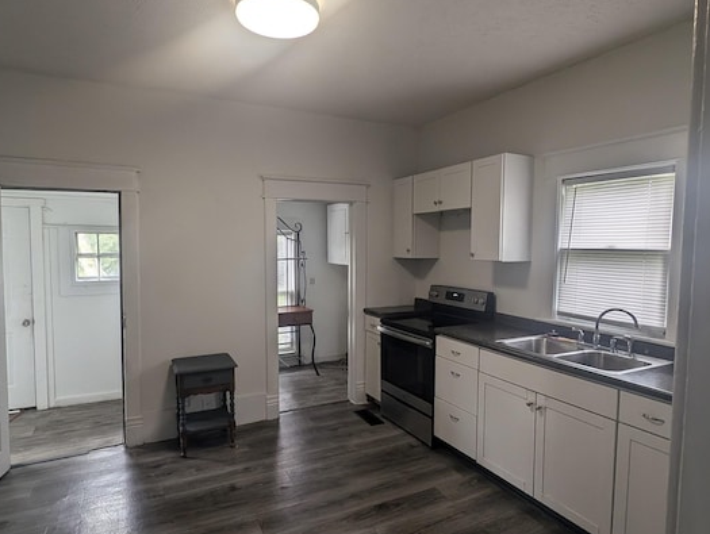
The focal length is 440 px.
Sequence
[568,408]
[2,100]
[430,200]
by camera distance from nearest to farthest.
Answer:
1. [568,408]
2. [2,100]
3. [430,200]

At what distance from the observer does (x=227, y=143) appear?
12.2 feet

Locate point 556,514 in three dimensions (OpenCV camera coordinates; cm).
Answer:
(115, 141, 251)

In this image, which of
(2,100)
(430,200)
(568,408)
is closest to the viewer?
(568,408)

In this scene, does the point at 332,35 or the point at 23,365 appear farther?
the point at 23,365

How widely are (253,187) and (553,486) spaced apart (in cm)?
309

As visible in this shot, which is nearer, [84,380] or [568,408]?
[568,408]

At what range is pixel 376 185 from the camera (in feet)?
14.4

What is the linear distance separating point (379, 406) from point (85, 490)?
8.02ft

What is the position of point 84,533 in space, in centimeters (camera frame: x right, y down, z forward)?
(-150, 147, 239)

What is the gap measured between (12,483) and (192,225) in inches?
84.8

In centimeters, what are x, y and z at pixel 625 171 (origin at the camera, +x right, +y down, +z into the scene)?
(164, -58, 271)

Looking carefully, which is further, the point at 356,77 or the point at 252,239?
the point at 252,239

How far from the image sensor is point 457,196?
3683 mm

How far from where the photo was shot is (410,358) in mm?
3684

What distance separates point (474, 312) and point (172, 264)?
2.53m

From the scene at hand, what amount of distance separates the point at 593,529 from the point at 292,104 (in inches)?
142

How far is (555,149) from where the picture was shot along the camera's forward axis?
3145mm

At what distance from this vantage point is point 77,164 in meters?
3.21

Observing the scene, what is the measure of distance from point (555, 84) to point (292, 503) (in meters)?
3.31

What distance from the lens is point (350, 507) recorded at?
265 cm

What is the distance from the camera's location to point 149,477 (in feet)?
9.73

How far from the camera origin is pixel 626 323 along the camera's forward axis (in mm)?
2720
